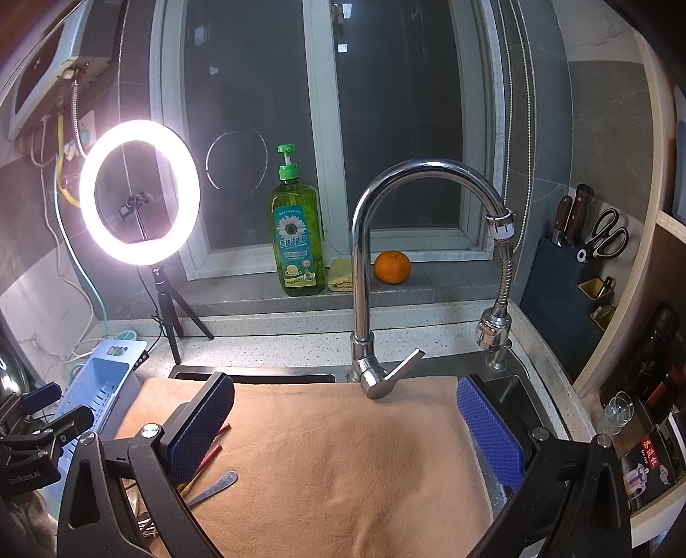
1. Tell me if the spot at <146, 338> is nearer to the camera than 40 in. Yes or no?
Yes.
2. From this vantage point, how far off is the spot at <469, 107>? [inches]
About 17.6 in.
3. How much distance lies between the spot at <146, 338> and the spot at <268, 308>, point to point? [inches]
About 15.0 in.
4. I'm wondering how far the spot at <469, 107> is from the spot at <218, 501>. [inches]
About 33.7 in.
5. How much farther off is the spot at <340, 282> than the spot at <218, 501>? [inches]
About 11.1 in.
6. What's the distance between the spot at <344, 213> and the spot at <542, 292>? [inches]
About 18.6 in.
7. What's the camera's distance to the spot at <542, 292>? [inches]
About 17.9 in.
